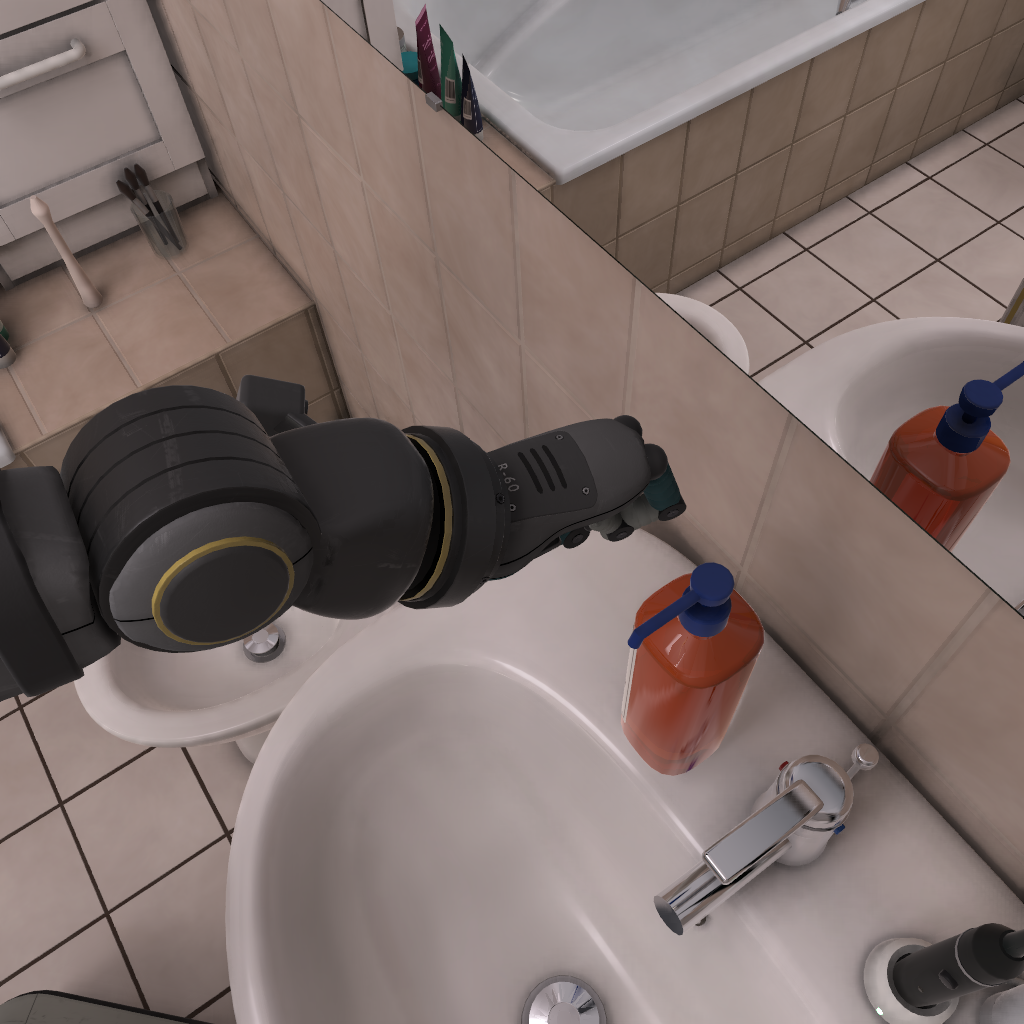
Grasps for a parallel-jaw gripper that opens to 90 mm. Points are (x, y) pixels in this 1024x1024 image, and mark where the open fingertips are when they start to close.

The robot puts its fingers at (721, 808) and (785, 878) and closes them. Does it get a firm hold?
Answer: Yes

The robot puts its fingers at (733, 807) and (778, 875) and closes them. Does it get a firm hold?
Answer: Yes

